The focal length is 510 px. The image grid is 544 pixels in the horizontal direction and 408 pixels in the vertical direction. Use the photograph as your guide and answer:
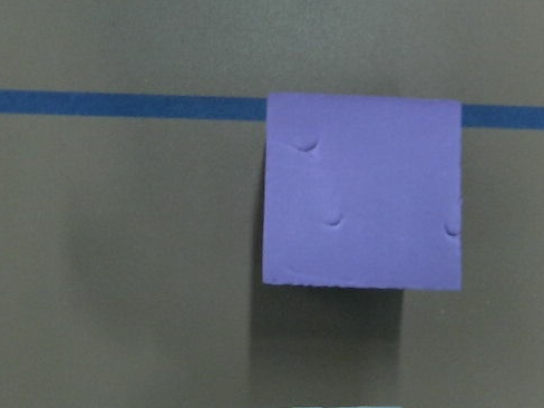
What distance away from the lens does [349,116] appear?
0.530 feet

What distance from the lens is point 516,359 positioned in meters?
0.217

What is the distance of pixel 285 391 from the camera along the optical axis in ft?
0.700

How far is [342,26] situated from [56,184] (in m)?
0.139

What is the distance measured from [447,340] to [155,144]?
149mm

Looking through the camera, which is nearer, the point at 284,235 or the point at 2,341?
the point at 284,235

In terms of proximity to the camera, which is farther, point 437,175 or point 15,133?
point 15,133

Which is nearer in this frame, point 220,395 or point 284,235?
point 284,235

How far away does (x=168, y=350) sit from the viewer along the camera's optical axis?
0.699ft

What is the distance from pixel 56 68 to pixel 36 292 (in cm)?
9.5

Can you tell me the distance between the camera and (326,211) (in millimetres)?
159

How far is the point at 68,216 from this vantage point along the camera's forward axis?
0.216 meters

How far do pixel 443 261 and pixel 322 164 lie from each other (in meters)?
0.048

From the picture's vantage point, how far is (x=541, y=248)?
220 mm

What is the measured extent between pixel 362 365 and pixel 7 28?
0.681ft

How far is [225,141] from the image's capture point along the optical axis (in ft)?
0.719

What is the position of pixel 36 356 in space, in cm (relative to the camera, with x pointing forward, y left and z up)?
(21.2, 9.8, -6.3)

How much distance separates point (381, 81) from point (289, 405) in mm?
143

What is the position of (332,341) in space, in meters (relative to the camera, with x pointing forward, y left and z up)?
(0.215, -0.026, -0.058)

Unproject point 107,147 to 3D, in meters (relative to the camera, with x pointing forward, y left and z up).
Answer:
(0.218, 0.070, 0.024)

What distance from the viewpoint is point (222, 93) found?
0.220 meters
